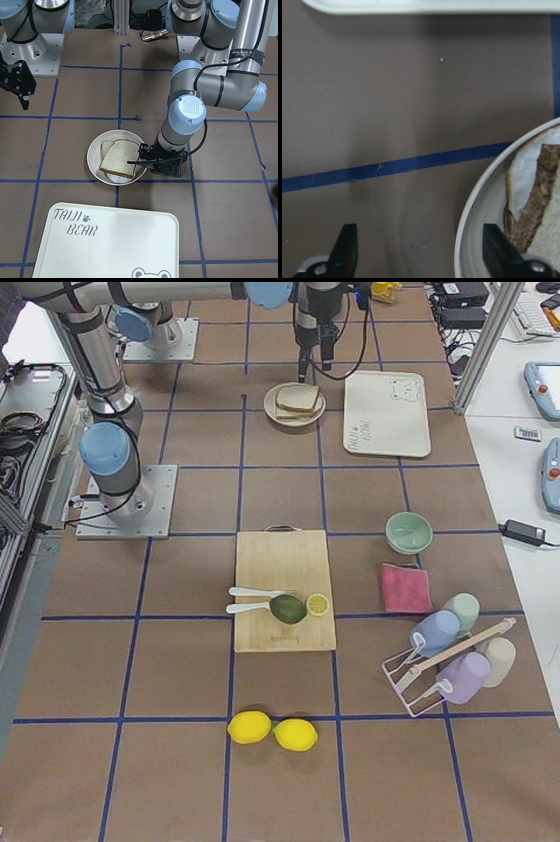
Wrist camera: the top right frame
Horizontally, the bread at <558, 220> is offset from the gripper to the right.
